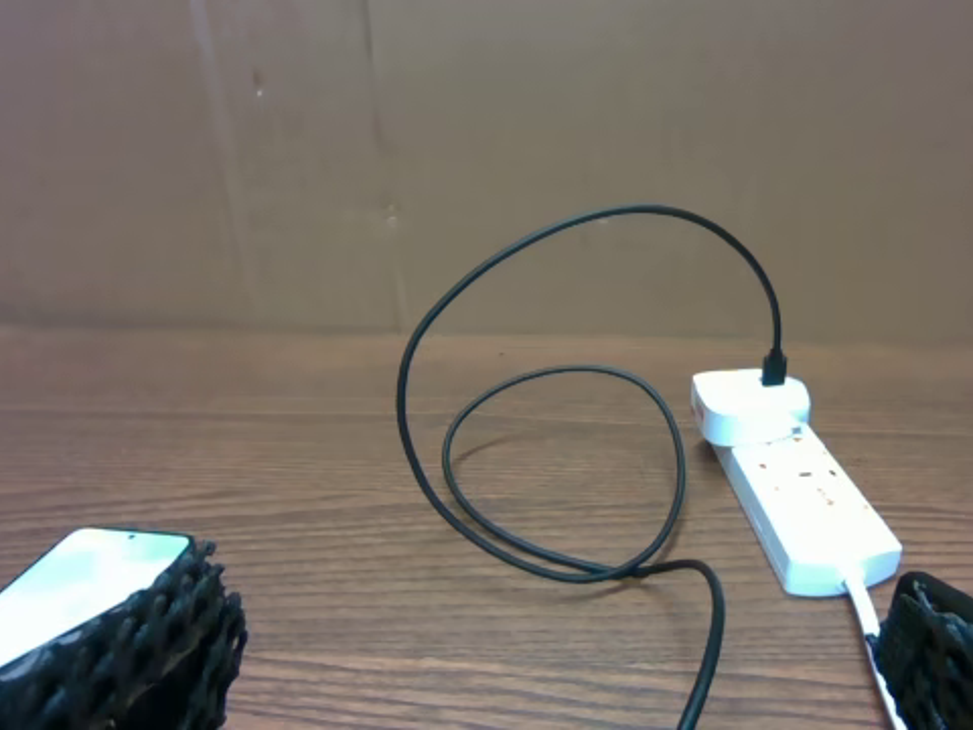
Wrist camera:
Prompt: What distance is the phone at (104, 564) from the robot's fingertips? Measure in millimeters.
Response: 356 mm.

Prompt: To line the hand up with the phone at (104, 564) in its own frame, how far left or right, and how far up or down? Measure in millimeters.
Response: 247 mm to the left, 168 mm down.

